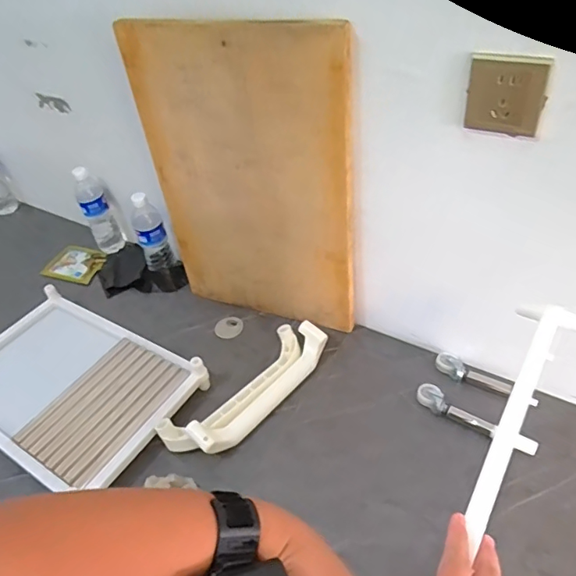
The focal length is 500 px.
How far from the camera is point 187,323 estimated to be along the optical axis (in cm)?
103.2

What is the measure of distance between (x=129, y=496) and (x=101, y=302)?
0.786 m

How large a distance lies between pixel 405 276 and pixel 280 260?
0.250 meters

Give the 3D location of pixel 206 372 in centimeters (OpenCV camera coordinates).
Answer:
(-14.4, 14.9, 88.4)

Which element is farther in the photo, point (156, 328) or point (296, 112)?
point (156, 328)

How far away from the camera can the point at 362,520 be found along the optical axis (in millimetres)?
732

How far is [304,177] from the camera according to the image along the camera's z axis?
780 millimetres

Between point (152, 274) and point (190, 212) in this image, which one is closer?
point (190, 212)

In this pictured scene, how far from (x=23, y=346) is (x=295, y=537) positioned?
0.799 metres

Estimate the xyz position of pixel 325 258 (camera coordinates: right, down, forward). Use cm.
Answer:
(6.4, -5.1, 86.6)

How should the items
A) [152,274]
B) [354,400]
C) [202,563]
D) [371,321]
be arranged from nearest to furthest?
[202,563] → [354,400] → [371,321] → [152,274]

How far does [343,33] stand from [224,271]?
496 millimetres

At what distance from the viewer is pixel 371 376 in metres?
0.890

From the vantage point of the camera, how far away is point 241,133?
780 millimetres

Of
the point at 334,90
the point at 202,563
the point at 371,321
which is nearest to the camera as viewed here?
the point at 202,563

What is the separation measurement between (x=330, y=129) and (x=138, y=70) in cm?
31.8

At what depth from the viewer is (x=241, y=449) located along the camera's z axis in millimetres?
814

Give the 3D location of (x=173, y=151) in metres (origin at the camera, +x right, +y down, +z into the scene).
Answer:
(-0.194, -0.231, 0.853)

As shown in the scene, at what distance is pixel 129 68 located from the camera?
30.86 inches

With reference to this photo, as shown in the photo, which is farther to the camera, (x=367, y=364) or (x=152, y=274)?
(x=152, y=274)

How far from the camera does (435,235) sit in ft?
3.232

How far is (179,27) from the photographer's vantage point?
0.705m

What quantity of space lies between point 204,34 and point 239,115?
11.8cm
